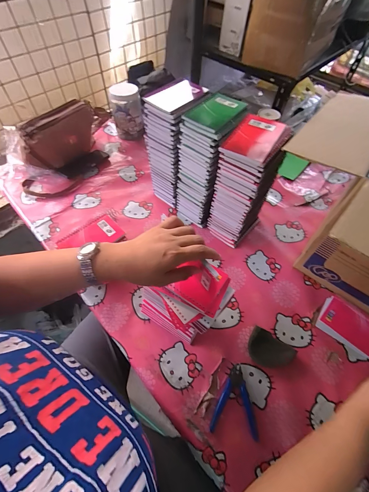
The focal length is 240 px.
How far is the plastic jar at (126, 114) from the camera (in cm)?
87.4
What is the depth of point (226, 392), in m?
0.464
